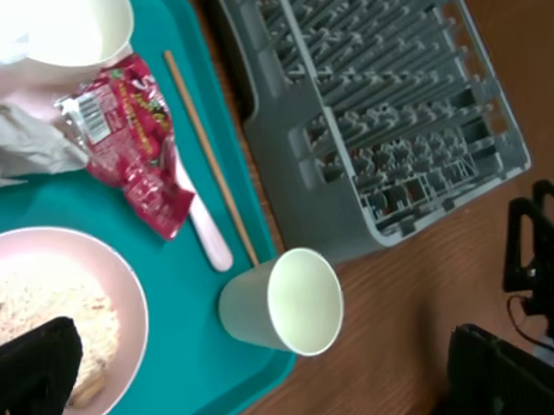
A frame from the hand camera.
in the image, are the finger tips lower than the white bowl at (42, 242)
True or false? True
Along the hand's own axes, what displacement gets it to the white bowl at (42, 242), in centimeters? left: 13.8 / down: 5.6 / forward: 13.3
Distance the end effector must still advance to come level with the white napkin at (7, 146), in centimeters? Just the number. 13.9
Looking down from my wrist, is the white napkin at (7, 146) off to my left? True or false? True
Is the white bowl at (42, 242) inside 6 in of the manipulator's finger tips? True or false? False
